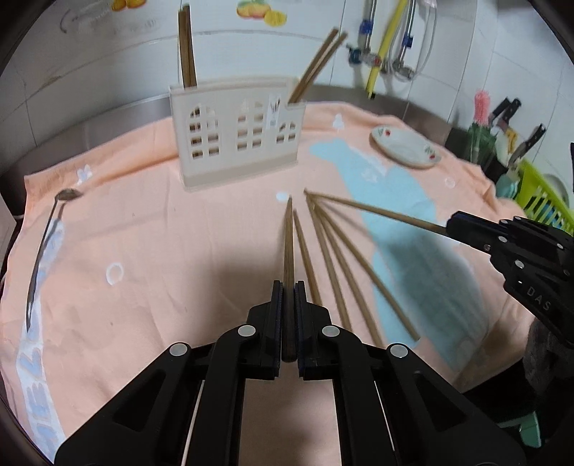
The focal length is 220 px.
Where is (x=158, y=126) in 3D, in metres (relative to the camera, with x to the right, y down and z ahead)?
(-0.218, -0.177, 0.293)

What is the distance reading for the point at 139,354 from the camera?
13.5 cm

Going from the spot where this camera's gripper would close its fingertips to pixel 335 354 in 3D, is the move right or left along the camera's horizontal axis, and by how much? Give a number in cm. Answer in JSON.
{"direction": "right", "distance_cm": 1.7}

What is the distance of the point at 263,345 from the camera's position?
0.244ft

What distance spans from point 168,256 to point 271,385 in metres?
0.162

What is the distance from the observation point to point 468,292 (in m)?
0.216

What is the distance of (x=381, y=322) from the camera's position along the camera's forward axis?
7.43 inches

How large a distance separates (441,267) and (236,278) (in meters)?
0.257

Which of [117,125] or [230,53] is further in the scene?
[230,53]

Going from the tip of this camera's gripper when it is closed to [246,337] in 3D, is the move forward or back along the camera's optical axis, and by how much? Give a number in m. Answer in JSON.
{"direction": "back", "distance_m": 0.056}

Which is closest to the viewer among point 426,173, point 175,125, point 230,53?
point 175,125

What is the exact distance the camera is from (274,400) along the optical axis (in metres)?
0.134

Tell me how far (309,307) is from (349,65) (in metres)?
0.544

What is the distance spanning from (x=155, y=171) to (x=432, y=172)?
0.558 m

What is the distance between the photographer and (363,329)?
0.182 meters

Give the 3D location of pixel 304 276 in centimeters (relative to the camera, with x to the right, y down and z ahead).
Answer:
(1.5, 4.4, 21.6)

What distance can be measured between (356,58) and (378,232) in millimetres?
417

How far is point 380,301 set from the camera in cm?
20.4

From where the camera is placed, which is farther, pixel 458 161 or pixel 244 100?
pixel 458 161

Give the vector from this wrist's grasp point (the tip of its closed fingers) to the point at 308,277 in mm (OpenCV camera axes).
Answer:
(19, 11, 85)

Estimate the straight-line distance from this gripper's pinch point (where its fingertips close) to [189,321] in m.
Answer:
0.103

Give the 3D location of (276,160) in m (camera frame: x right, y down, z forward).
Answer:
(-0.019, -0.111, 0.331)

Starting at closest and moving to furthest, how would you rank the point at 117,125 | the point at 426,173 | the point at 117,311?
the point at 117,311 → the point at 117,125 → the point at 426,173

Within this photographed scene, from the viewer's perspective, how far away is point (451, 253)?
26.2cm

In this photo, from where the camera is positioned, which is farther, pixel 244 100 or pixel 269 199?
pixel 269 199

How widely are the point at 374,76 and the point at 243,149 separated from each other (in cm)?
42.5

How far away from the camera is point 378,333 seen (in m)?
0.179
